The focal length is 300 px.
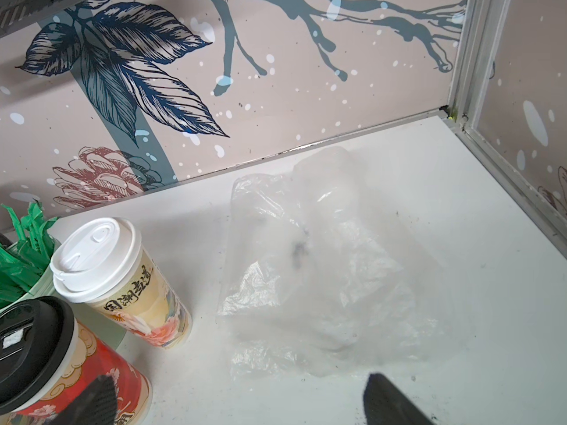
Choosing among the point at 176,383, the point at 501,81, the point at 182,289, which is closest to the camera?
the point at 176,383

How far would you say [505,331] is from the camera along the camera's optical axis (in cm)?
33.3

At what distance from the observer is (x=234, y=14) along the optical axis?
0.465 m

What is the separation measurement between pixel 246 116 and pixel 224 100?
0.051 metres

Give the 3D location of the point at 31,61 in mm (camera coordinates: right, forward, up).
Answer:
(-431, 450, 241)

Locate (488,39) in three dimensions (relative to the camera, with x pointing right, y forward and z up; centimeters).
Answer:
(30.2, 50.4, 24.3)

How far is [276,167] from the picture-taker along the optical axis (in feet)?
1.887

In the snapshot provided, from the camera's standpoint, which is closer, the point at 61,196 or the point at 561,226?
the point at 561,226

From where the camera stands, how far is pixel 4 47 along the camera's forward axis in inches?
16.93

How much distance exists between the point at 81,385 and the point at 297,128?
51.9 centimetres

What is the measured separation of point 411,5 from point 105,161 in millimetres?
610

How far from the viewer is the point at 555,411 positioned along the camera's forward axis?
28.7 cm

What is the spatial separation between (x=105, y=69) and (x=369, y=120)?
495 millimetres

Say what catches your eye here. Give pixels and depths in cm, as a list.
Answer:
- cups (94, 361): 24.5 cm

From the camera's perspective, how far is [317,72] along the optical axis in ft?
1.780

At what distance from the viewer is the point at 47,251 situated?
0.296 metres

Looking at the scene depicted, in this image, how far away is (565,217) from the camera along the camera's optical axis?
452 millimetres

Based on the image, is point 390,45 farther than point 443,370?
Yes
